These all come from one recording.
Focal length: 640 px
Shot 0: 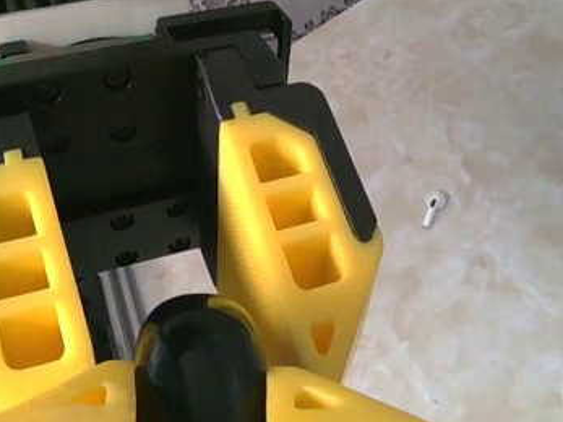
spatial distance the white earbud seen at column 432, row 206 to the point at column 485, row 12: 245 millimeters
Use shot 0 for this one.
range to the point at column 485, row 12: 654 millimeters
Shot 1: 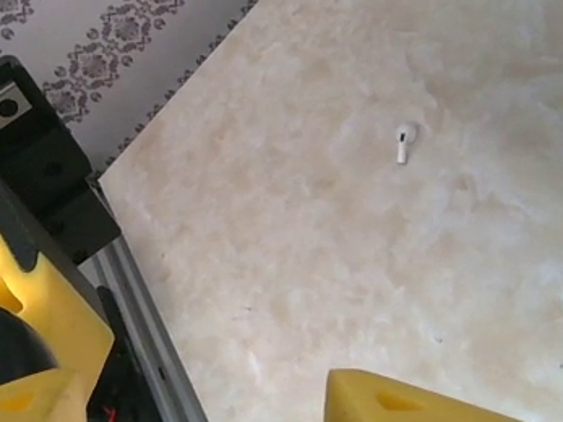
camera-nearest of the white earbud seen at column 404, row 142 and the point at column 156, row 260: the white earbud seen at column 404, row 142
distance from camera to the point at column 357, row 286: 480 millimeters
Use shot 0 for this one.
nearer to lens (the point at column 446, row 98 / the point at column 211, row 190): the point at column 211, row 190
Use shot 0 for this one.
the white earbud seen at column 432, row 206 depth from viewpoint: 533 millimeters
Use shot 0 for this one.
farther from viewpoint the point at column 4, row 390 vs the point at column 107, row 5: the point at column 107, row 5
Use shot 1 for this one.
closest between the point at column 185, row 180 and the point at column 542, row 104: the point at column 542, row 104
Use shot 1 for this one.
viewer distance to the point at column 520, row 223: 431 millimeters
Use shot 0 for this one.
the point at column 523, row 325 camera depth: 460 millimeters
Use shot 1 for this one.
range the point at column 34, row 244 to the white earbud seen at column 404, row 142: 401 millimeters
